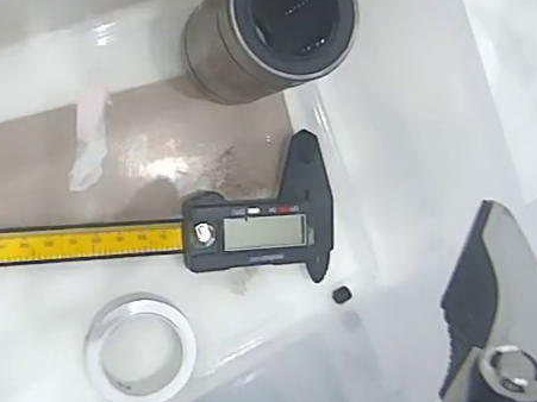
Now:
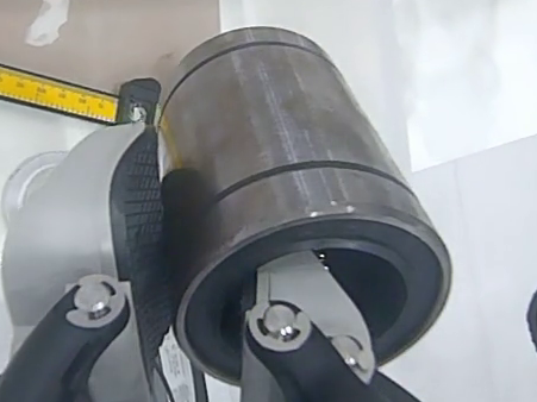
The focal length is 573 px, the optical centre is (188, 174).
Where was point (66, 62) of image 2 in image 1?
[117, 197]
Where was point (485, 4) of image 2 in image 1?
out of view
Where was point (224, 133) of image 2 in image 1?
out of view
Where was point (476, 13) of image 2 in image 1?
out of view
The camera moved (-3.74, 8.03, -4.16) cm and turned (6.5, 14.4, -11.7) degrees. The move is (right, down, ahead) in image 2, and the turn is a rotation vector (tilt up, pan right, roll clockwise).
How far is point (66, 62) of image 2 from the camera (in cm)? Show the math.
Match in image 1: (117, 197)
Lens distortion: small
With the camera's turn undone = (117, 197) rotated by (-6.5, -14.4, 11.7) degrees = (-48, 235)
Shift in y = 235 - 62 = 173 px
Pixels from centre = 235 - 174 = 61 px
Depth = (focal length * move down - pixels from centre * move ahead) / shift = (573 * 8.03 - 61 * (-4.16)) / 173 = (4601.19 - (-253.76)) / 173 = 4854.95 / 173 = 28.1 cm
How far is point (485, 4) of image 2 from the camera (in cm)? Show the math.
Match in image 1: out of view, so can't triangulate
Depth: about 44.6 cm
